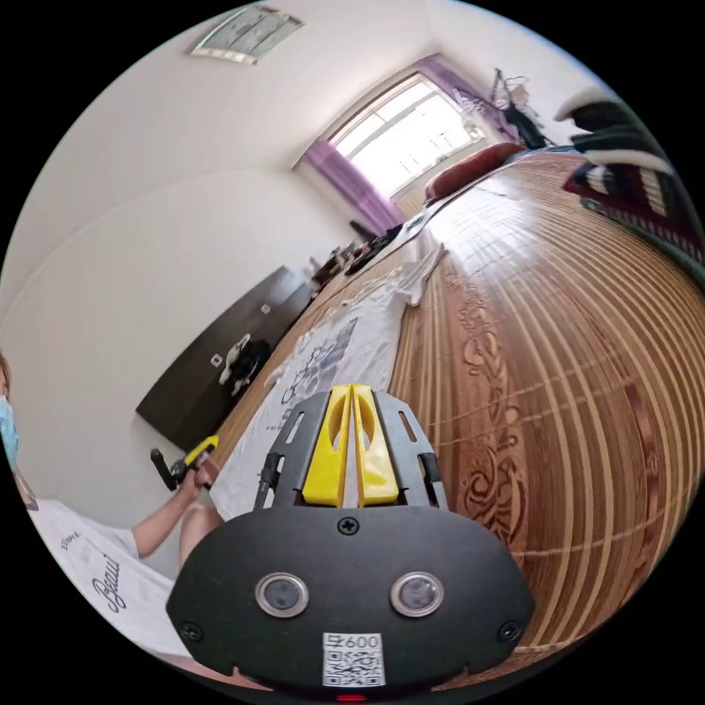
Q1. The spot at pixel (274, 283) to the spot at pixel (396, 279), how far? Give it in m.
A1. 2.106 m

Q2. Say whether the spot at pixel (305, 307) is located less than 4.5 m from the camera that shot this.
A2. Yep

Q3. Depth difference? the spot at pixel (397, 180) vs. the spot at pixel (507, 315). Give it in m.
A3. 2.915 m

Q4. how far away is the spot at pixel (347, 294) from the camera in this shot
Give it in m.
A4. 0.933 m

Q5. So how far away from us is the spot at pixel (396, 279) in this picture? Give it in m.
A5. 0.579 m

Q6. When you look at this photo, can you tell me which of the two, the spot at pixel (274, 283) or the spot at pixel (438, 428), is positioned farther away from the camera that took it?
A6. The spot at pixel (274, 283)

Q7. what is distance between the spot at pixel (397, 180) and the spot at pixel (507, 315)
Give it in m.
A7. 4.634 m

